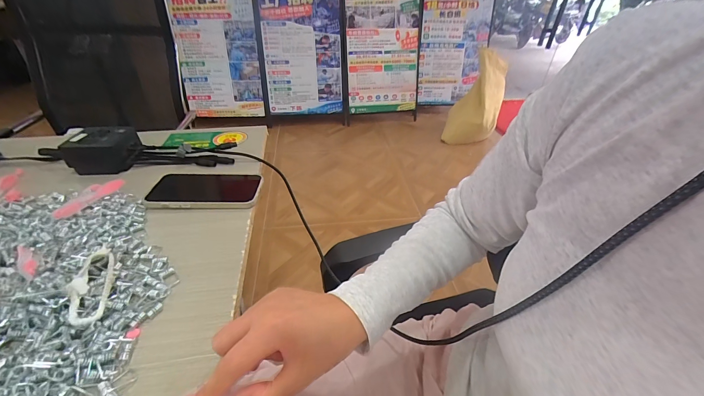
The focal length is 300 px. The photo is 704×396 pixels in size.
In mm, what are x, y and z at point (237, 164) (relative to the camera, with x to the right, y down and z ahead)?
(-191, -55, 503)

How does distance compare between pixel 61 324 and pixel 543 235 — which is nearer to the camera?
pixel 543 235

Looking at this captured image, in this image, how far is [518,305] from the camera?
0.197 m

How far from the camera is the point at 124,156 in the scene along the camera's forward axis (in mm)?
476

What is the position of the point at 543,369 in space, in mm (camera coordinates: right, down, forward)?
(112, 100, 177)

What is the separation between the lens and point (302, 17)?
218.9 cm

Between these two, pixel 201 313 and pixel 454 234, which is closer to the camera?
pixel 201 313

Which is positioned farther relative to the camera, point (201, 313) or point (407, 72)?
point (407, 72)

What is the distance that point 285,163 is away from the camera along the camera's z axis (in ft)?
5.975

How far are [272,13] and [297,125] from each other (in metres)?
0.806

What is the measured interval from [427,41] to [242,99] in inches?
57.01

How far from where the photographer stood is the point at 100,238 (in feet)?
1.126

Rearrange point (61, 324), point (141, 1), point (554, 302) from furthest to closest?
point (141, 1), point (61, 324), point (554, 302)

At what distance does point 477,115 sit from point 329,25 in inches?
49.53

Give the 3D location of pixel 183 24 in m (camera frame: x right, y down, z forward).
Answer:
(-1.179, -1.212, 2.114)

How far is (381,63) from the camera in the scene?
222.0 centimetres

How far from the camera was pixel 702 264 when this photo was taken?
0.122 metres

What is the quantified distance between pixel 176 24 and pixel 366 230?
199.8cm

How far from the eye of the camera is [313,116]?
2.252 metres

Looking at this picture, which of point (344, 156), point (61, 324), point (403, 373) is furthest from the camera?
point (344, 156)

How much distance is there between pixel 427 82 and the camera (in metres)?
2.364

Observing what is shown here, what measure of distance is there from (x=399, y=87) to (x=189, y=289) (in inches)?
88.23

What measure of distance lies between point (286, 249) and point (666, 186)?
4.193 feet
